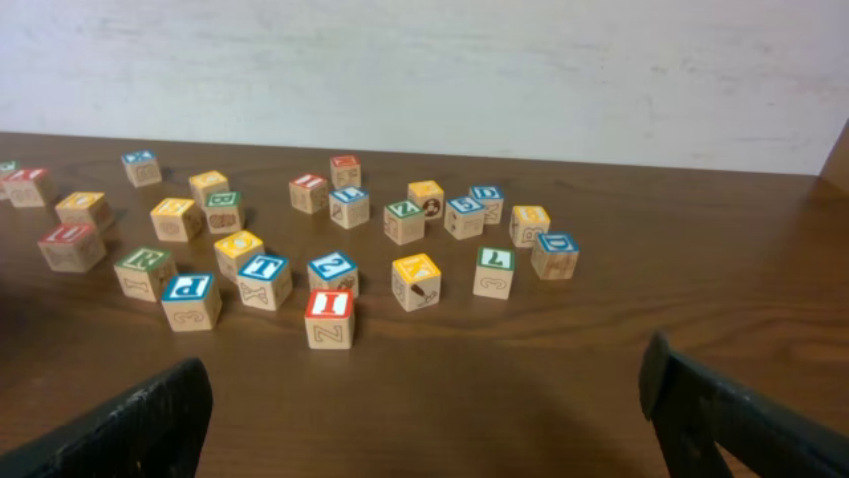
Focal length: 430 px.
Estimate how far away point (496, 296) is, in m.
0.356
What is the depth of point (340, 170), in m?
0.485
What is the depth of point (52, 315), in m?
0.320
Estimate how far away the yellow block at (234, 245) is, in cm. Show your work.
Physical size ~ 3.0 cm
Opposite edges: (220, 252), (255, 236)
Size in pixels = sqrt((255 - 220)**2 + (252 - 236)**2) = 38 px
Depth = focal length * physical size / size in pixels = 430 * 3.0 / 38 = 33.9 cm
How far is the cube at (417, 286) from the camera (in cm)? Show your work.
Physical size ~ 4.1 cm
Opposite edges: (410, 256), (422, 306)
Size in pixels = sqrt((422 - 410)**2 + (306 - 256)**2) = 51 px
Depth = focal length * physical size / size in pixels = 430 * 4.1 / 51 = 34.6 cm
